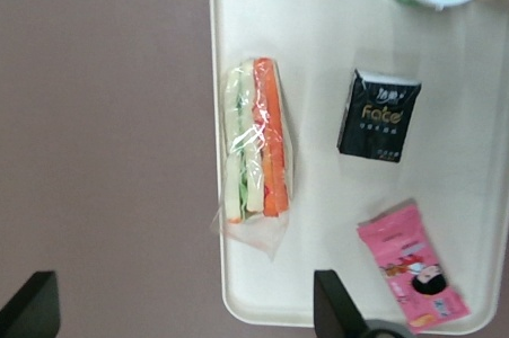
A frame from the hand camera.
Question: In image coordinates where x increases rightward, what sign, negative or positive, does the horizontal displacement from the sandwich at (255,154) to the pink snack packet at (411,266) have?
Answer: positive

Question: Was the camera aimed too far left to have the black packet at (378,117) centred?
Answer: yes

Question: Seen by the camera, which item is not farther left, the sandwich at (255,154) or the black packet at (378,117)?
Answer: the black packet

